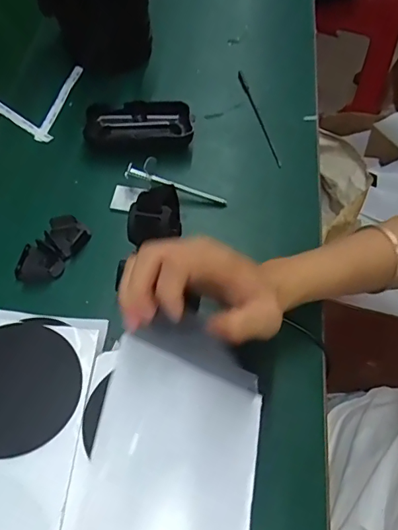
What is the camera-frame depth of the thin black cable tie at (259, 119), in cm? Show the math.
Edge pixels: (238, 71), (280, 166)
Physical span across the view ≈ 11.5 cm
Span in pixels = √((280 − 238)² + (166 − 71)²) = 104 px
Focal length ≈ 480 px
Depth = focal length × physical span ÷ span in pixels = 480 × 11.5 ÷ 104 = 53.1 cm
